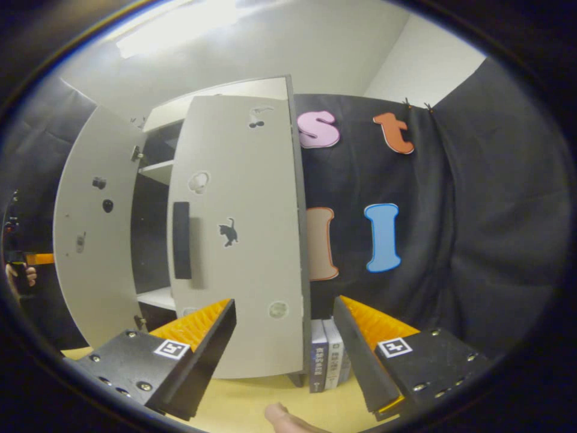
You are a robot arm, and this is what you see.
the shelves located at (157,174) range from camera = 21.0 inches.
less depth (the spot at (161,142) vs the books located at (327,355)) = The books located at (327,355).
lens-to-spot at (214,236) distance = 13.9 inches.
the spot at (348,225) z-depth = 28.2 inches.
